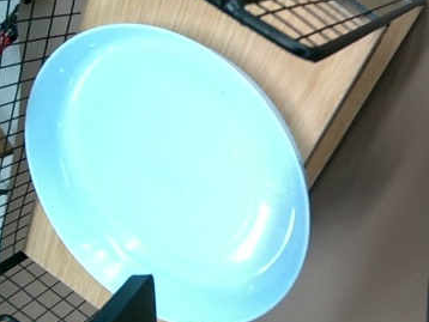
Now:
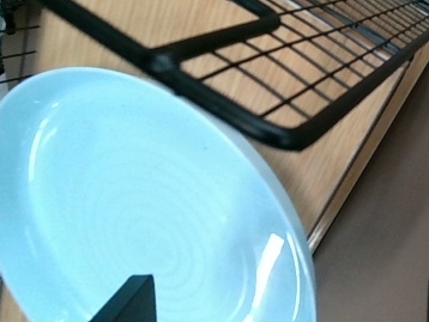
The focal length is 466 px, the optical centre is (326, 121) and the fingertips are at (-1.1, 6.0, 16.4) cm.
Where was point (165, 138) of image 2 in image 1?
[192, 83]
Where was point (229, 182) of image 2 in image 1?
[243, 120]
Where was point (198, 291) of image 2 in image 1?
[210, 215]
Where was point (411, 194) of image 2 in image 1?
[386, 154]
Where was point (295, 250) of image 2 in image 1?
[295, 177]
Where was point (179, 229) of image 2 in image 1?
[198, 161]
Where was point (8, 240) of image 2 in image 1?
[48, 173]
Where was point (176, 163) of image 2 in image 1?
[199, 105]
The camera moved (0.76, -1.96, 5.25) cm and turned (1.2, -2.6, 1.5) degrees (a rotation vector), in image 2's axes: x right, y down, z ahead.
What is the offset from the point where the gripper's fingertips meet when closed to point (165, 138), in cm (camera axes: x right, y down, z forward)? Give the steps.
Same point in image 1: (192, 83)
Lens distortion: small
Corrected for the turn = (192, 83) rotated by (-1.2, 2.6, -1.5) degrees = (214, 96)
Disparity in x = 214 - 165 = 49 px
Pixels from centre = 214 - 326 = -112 px
Depth = (focal length * move right - pixels from centre * move ahead) / disparity = (466 * 0.76 - (-112) * 5.25) / 49 = (354.16 - (-588)) / 49 = 942.16 / 49 = 19.2 cm
Right of the camera = (x - centre x) * depth / focal length = (165 - 326) * 19.2 / 466 = -6.6 cm
Down from the camera = (y - centre y) * depth / focal length = (138 - 121) * 19.2 / 466 = 0.7 cm
Offset = (right, down, depth) - fingertips = (-6.6, 0.7, 19.2) - (-1.1, 6.0, 16.4) = (-5.5, -5.3, 2.8) cm
Between the fingers? no
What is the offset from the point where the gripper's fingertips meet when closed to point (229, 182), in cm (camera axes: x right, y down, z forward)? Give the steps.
Same point in image 1: (243, 120)
Lens distortion: small
Corrected for the turn = (243, 120) rotated by (-1.2, 2.6, -1.5) degrees = (265, 132)
Disparity in y = 132 - 182 = -50 px
Pixels from centre = 132 - 121 = 11 px
Depth = (focal length * move down - pixels from centre * move ahead) / disparity = (466 * (-1.96) - 11 * 5.25) / (-50) = (-913.36 - 57.75) / (-50) = -971.11 / (-50) = 19.4 cm
Right of the camera = (x - centre x) * depth / focal length = (229 - 326) * 19.4 / 466 = -4.0 cm
Down from the camera = (y - centre y) * depth / focal length = (182 - 121) * 19.4 / 466 = 2.5 cm
Offset = (right, down, depth) - fingertips = (-4.0, 2.5, 19.4) - (-1.1, 6.0, 16.4) = (-2.9, -3.5, 3.0) cm
Between the fingers? no
